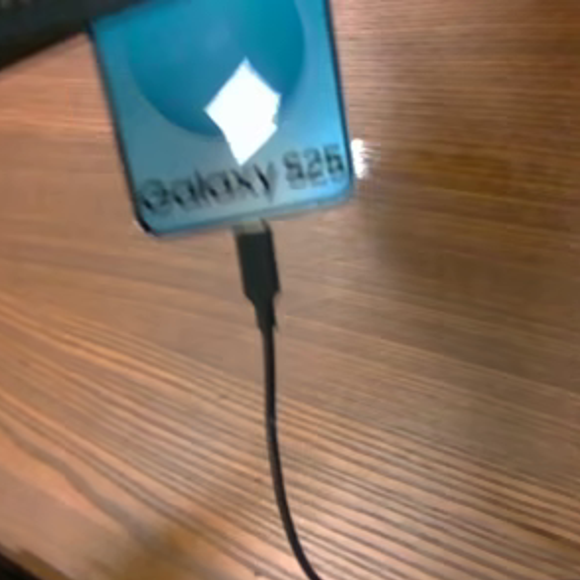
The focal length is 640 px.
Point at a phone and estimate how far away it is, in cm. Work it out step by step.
Position in the image: (219, 68)
Edge pixels: (114, 126), (340, 88)
Apparent size = √((340 − 114)² + (126 − 88)²) = 229 px
Real size ≈ 6.6 cm
Depth = focal length × real size ÷ apparent size = 640 × 6.6 ÷ 229 = 18.4 cm
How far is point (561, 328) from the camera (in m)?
0.270
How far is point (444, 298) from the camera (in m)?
0.295
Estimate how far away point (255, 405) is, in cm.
36.7
